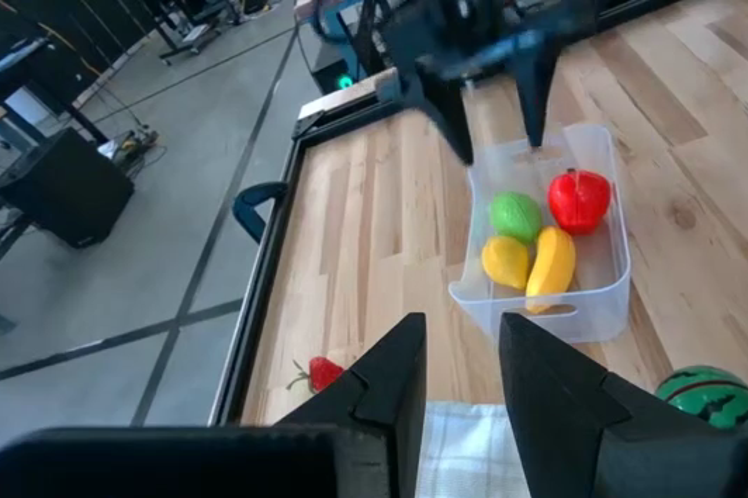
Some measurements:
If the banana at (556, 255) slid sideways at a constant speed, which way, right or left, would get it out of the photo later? left
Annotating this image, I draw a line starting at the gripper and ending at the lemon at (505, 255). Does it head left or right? right
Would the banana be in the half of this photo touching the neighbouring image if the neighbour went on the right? yes
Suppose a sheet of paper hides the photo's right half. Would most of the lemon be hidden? yes
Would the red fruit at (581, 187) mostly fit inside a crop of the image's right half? yes
